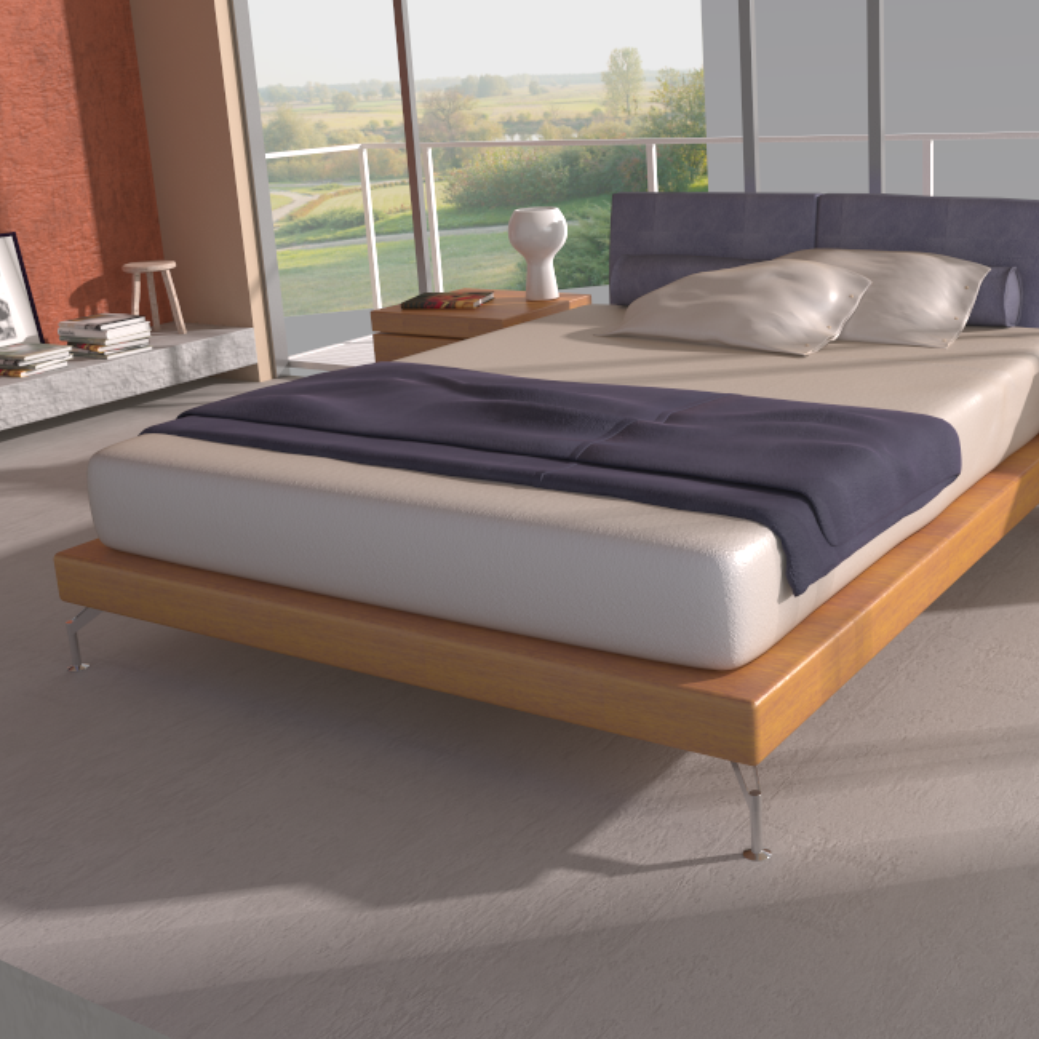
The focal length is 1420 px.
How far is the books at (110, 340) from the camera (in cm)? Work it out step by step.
Edges: (59, 338), (151, 335)
Real span ≈ 41.3 cm
Span in the image = sqrt((151 - 59)^2 + (338 - 335)^2) = 92 px
Distance = focal length * real span / span in the image = 1420 * 41.3 / 92 = 637.5 cm
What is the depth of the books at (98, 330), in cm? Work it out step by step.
Edges: (58, 333), (150, 327)
Real span ≈ 41.8 cm
Span in the image = sqrt((150 - 58)^2 + (333 - 327)^2) = 92 px
Distance = focal length * real span / span in the image = 1420 * 41.8 / 92 = 645.2 cm
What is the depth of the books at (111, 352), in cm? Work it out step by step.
Edges: (71, 353), (151, 350)
Real span ≈ 36.1 cm
Span in the image = sqrt((151 - 71)^2 + (353 - 350)^2) = 80 px
Distance = focal length * real span / span in the image = 1420 * 36.1 / 80 = 640.8 cm
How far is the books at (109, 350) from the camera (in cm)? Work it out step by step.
Edges: (71, 352), (150, 348)
Real span ≈ 35.6 cm
Span in the image = sqrt((150 - 71)^2 + (352 - 348)^2) = 79 px
Distance = focal length * real span / span in the image = 1420 * 35.6 / 79 = 639.9 cm
